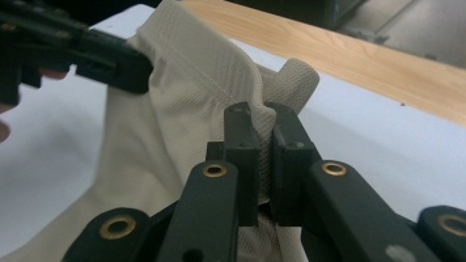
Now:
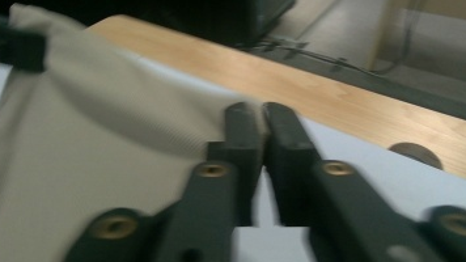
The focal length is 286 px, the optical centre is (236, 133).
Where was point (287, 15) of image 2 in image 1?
[366, 5]
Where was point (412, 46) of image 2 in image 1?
out of view
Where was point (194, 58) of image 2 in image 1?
[290, 41]
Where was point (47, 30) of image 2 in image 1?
moved
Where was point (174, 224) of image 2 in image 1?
on the gripper
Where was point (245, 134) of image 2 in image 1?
on the gripper
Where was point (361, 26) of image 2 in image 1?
[457, 19]
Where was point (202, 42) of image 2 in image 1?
[298, 23]
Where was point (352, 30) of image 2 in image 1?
[445, 24]
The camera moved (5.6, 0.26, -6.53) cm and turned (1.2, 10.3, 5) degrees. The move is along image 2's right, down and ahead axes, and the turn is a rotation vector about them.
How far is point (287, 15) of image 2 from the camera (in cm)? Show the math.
Same point in image 1: (366, 5)
Lens distortion: small
With the camera's turn undone = (366, 5) rotated by (-1.2, -10.3, -5) degrees = (297, 11)
Disparity in x = 297 - 287 = 10 px
Pixels from centre = 297 - 236 = 61 px
Depth = (focal length * move right - pixels from centre * move ahead) / disparity = (286 * 5.6 - 61 * (-6.53)) / 10 = (1601.6 - (-398.33)) / 10 = 1999.93 / 10 = 200.0 cm
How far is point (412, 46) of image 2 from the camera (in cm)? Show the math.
Same point in image 1: out of view, so can't triangulate
Depth: about 161.2 cm
